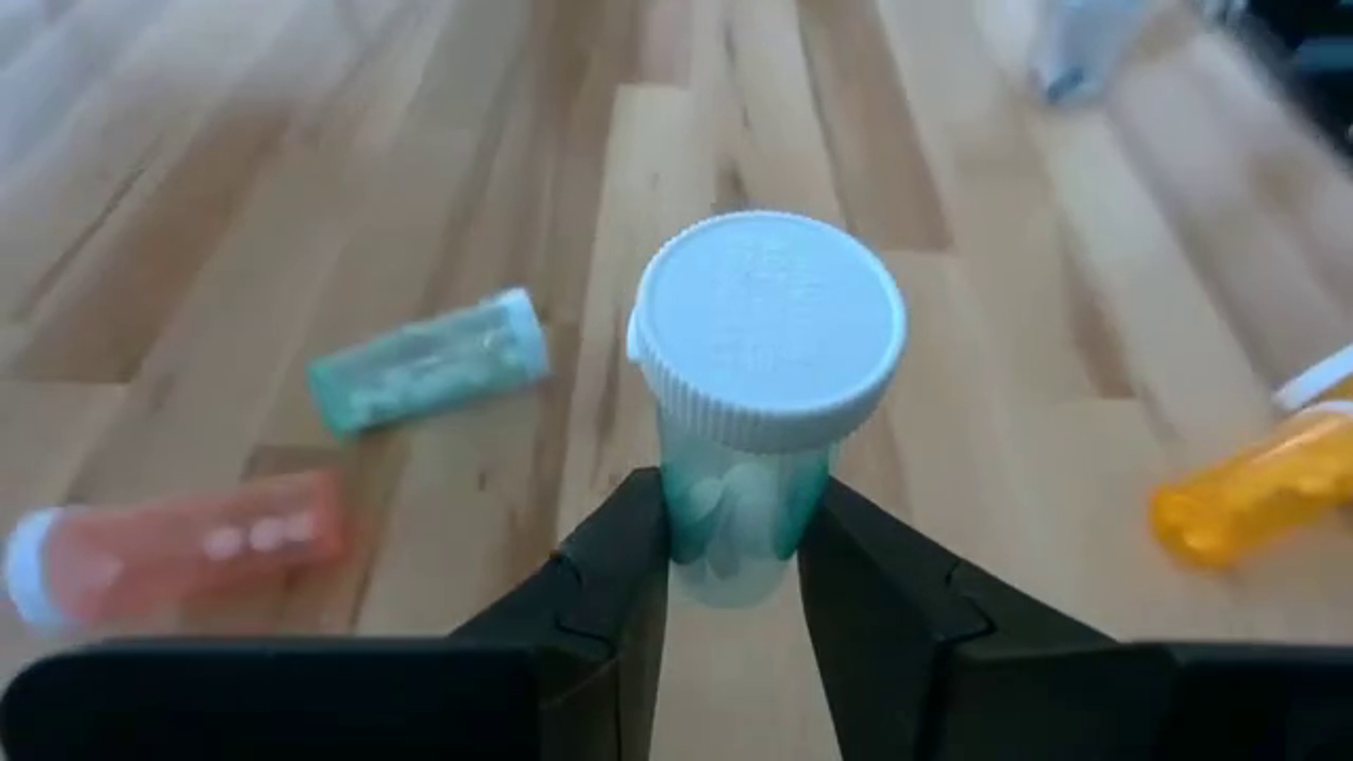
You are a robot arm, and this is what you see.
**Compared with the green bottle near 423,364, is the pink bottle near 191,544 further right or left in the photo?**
left

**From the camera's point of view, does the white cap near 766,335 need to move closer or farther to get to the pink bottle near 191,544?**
farther

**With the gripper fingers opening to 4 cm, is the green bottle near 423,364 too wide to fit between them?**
no

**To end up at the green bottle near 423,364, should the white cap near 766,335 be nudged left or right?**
left

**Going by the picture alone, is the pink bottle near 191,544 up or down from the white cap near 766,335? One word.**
down

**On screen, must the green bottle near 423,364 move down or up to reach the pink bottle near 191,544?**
down

